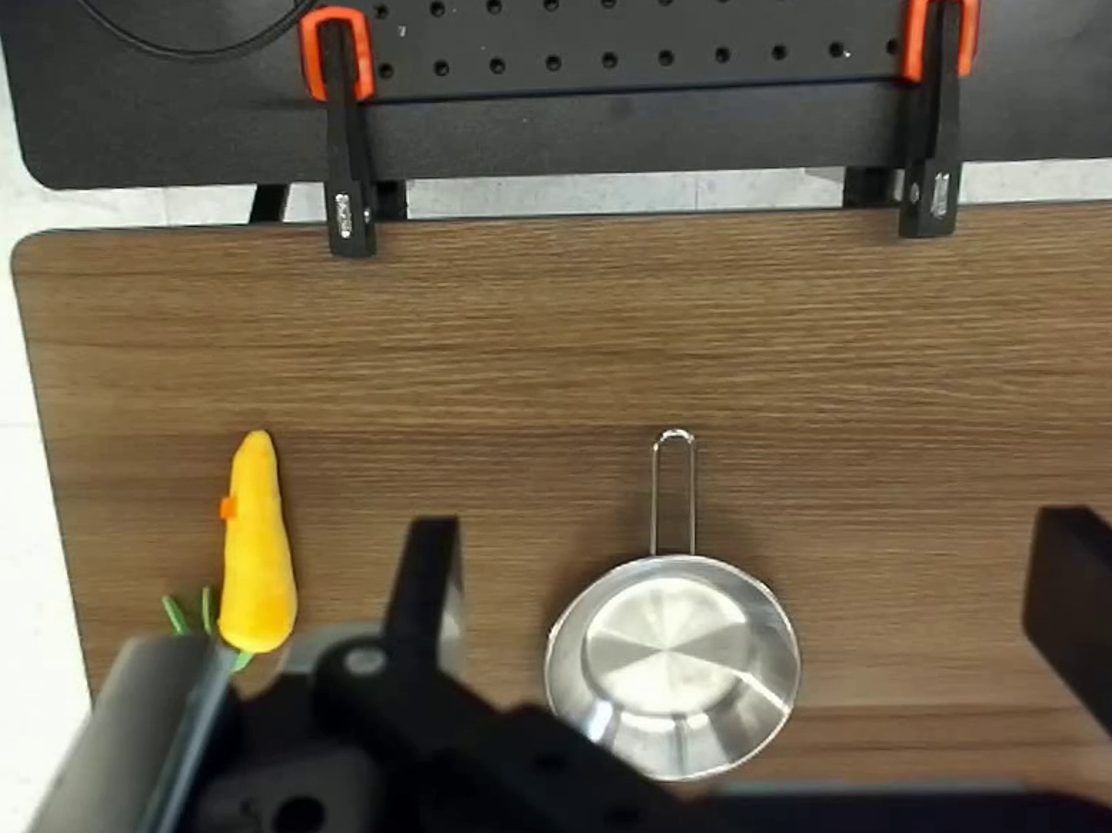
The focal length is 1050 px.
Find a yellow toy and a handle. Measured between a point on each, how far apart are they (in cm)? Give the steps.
Yellow toy: at (260, 577), depth ≈ 51.6 cm
Handle: at (673, 435), depth ≈ 53.8 cm
Offset across the image ≈ 21.7 cm
Depth offset = 53.8 − 51.6 = 2.2 cm
Distance = √(offset across the image² + depth offset²) = √(21.7² + 2.2²) = 21.8 cm
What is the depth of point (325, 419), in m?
0.539
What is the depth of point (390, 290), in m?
0.513
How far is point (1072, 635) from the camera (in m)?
0.150
